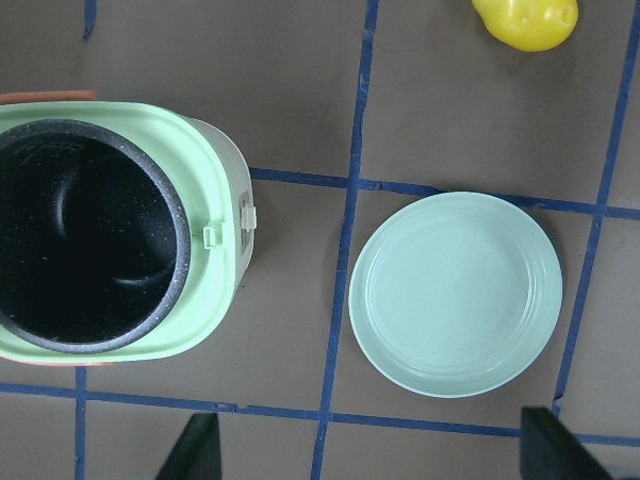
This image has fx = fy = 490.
[INFO] the point at (534, 23) depth: 0.39 m
[INFO] excess range of the point at (509, 398) relative to the point at (178, 220): 0.22 m
[INFO] depth reading for the point at (437, 312): 0.48 m
[INFO] camera-to-point at (481, 215) distance: 0.45 m
[INFO] depth reading for the point at (286, 228): 0.47 m
[INFO] measured distance the point at (534, 23) to the point at (178, 220): 0.32 m
[INFO] the point at (429, 33) distance from viewpoint: 0.43 m
[INFO] true distance the point at (481, 215) to the point at (429, 33): 0.17 m
